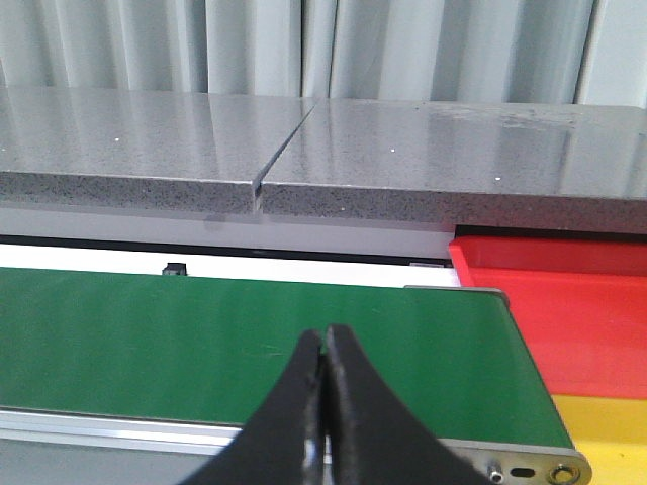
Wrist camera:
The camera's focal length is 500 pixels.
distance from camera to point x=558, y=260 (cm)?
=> Depth: 55.1 cm.
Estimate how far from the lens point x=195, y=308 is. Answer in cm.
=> About 35.7 cm.
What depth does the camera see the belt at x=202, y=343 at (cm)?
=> 32.2 cm, roughly.
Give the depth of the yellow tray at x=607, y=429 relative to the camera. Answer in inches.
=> The camera is 13.2 in from the yellow tray at x=607, y=429.
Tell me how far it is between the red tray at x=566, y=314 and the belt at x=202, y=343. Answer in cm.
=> Close to 35.8 cm.
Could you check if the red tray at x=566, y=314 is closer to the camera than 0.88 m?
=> yes
